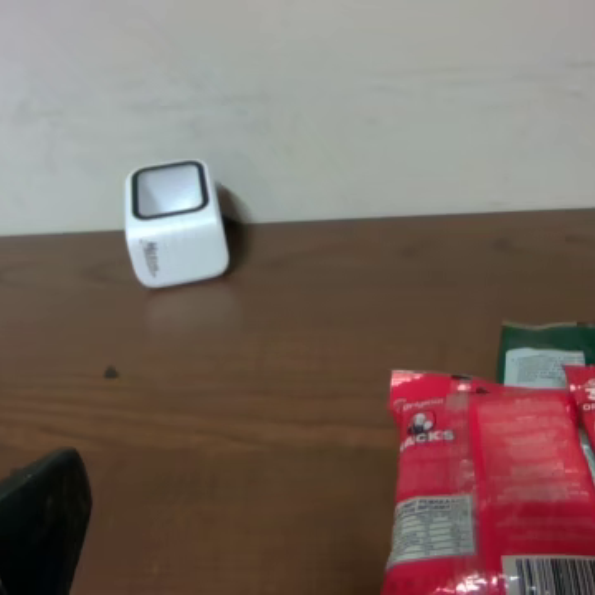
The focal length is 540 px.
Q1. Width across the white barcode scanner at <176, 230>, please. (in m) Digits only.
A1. 0.085

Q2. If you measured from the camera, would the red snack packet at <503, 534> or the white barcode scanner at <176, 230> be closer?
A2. red snack packet

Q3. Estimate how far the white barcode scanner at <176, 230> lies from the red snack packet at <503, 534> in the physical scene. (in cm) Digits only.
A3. 37.2

